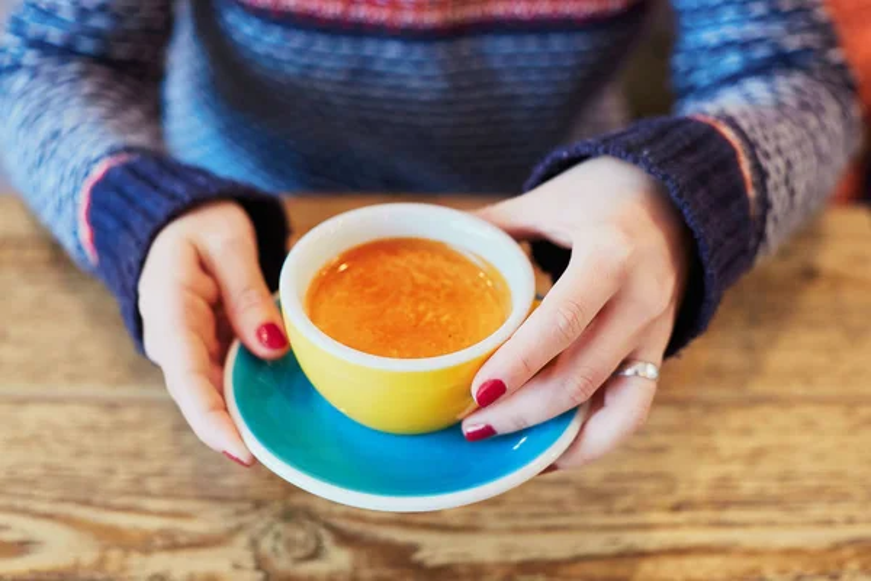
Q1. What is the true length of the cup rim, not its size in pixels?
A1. roughly 103 mm

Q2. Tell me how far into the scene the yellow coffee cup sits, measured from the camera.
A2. roughly 452 mm

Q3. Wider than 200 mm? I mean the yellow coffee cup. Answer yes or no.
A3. no

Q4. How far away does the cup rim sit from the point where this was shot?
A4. roughly 452 mm

